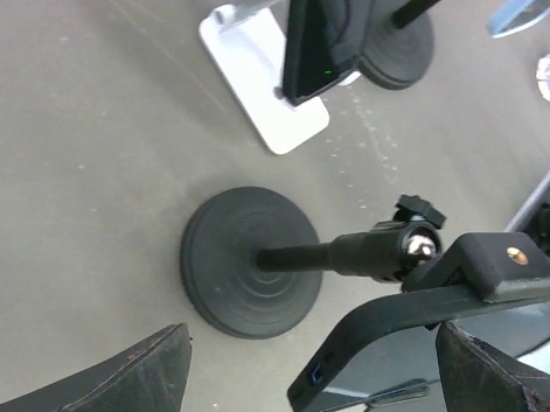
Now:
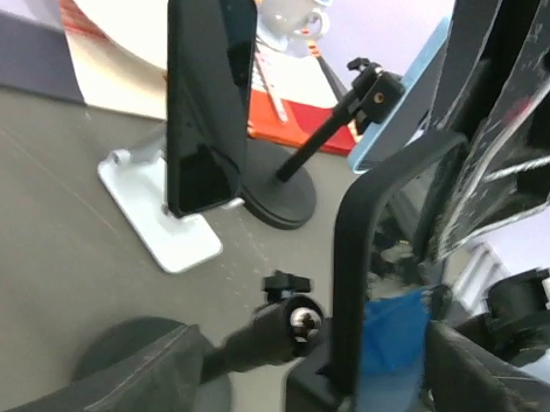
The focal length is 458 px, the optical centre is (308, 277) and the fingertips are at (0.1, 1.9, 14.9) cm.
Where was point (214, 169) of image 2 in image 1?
[332, 50]
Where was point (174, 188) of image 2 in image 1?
[292, 75]
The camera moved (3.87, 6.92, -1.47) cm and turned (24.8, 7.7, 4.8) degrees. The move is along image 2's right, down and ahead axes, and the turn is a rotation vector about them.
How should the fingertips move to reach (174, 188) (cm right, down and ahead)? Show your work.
Match in image 1: (292, 75)
Lens distortion: small
With the camera's turn undone = (292, 75) rotated by (-24.8, -7.7, -4.8) degrees = (225, 288)
Shift in y = 288 − 188 = 100 px
Pixels from centre = 288 − 277 = 11 px
Depth = (focal length × move down − pixels from centre × move ahead) / shift = (458 × 6.92 − 11 × (-1.47)) / 100 = (3169.36 − (-16.17)) / 100 = 3185.53 / 100 = 31.9 cm
Right of the camera = (x − centre x) × depth / focal length = (174 − 308) × 31.9 / 458 = -9.3 cm
Down from the camera = (y − centre y) × depth / focal length = (188 − 277) × 31.9 / 458 = -6.2 cm
Offset = (right, down, depth) − fingertips = (-9.3, -6.2, 31.9) − (0.1, 1.9, 14.9) = (-9.4, -8.1, 17.0) cm
Between the fingers? no
